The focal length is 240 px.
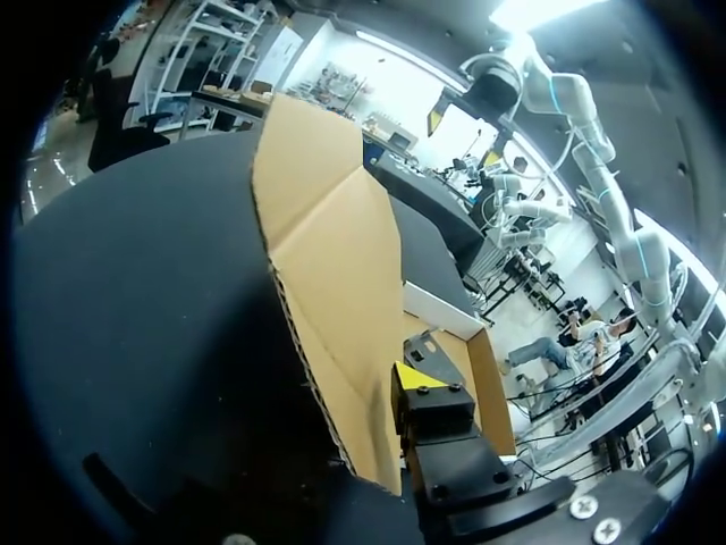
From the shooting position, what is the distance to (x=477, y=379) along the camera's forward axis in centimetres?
27.5

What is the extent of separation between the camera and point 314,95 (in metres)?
3.38

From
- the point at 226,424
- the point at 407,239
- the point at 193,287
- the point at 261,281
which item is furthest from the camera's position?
the point at 407,239

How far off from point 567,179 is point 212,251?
539.0 centimetres

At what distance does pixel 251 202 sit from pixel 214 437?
30.5 centimetres

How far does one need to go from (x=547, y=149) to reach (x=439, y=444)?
4946mm

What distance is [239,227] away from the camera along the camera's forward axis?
25.5 cm

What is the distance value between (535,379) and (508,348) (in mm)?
523

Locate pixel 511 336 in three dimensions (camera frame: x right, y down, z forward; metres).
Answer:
(1.615, 0.656, 2.429)

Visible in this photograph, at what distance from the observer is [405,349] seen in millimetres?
233

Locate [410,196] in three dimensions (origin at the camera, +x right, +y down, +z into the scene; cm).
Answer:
(18.4, -42.2, 114.4)

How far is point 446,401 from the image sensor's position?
2.87 inches

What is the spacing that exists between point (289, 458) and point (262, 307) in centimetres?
13.1

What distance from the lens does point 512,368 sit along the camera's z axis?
75.42 inches

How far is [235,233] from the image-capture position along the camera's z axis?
0.24 m

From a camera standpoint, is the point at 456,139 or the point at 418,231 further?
the point at 456,139

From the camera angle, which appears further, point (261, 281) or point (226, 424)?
point (261, 281)

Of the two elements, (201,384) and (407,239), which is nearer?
(201,384)

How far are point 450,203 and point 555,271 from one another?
4.99 metres

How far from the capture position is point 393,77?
10.617 ft

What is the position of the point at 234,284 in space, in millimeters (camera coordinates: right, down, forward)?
(-131, 3, 198)

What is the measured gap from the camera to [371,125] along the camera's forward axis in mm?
3739

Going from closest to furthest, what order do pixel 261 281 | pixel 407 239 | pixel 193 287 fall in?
1. pixel 193 287
2. pixel 261 281
3. pixel 407 239
